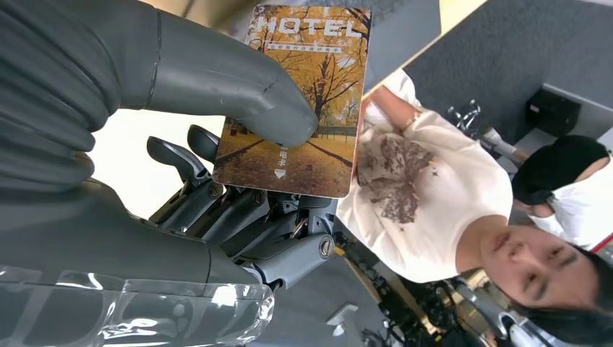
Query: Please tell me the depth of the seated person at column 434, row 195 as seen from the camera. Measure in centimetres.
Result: Around 78.1 centimetres
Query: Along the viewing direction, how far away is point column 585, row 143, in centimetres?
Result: Around 158.8 centimetres
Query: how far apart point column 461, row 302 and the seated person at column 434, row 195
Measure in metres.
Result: Around 1.340 metres
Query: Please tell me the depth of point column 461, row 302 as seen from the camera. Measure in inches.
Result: Around 70.2 inches
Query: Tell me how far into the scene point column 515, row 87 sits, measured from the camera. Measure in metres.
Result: Around 2.318 metres
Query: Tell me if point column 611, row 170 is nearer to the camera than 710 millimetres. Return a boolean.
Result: False
